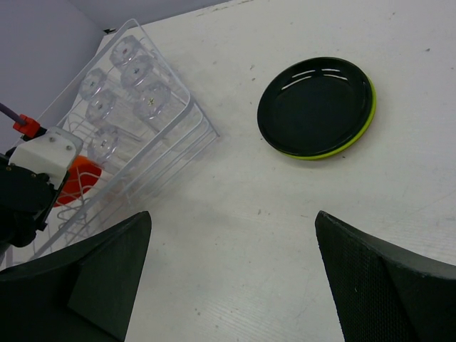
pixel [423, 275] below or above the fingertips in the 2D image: Below
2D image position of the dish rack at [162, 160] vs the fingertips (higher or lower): Higher
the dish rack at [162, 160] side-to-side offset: Left by 13.0 cm
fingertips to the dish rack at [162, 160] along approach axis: 26.8 cm
